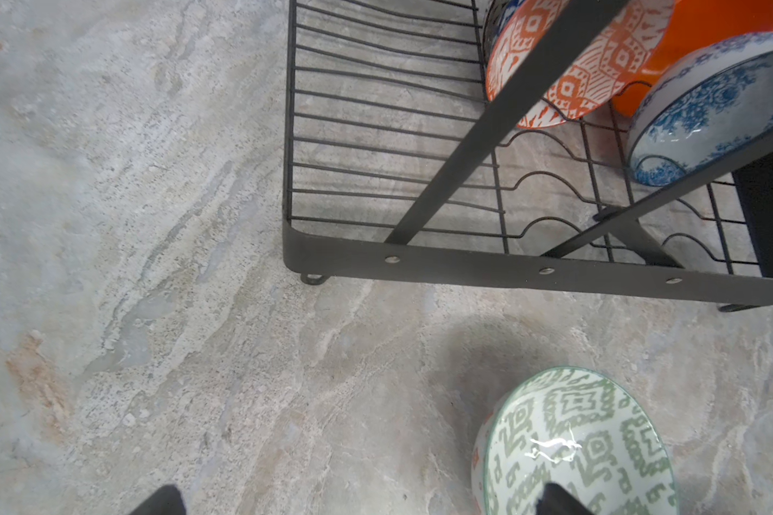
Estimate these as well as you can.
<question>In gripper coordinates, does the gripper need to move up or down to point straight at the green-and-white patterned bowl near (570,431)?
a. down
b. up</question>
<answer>a</answer>
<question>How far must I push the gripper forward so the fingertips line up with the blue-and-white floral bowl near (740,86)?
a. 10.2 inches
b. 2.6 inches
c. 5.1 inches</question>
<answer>a</answer>
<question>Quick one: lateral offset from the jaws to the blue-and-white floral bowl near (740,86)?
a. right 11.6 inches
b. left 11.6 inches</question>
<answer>a</answer>
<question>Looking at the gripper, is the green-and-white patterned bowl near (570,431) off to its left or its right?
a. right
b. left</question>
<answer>a</answer>
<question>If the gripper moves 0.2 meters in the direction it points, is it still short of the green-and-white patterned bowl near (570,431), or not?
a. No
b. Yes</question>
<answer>a</answer>
